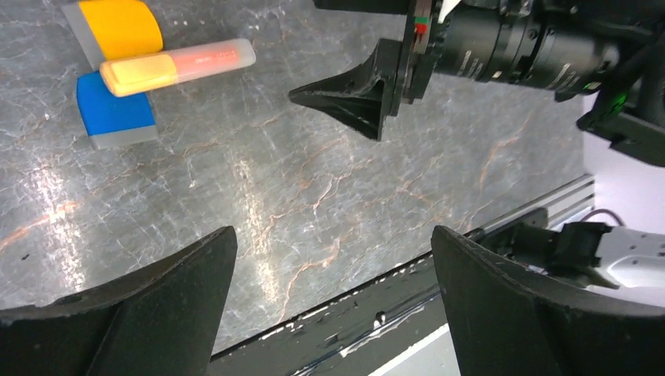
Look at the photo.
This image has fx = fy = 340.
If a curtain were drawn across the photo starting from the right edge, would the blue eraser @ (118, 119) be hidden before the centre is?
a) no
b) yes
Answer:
a) no
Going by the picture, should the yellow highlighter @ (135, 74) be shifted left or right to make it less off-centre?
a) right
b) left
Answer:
a) right
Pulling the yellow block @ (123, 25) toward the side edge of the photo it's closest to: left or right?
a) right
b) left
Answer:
b) left
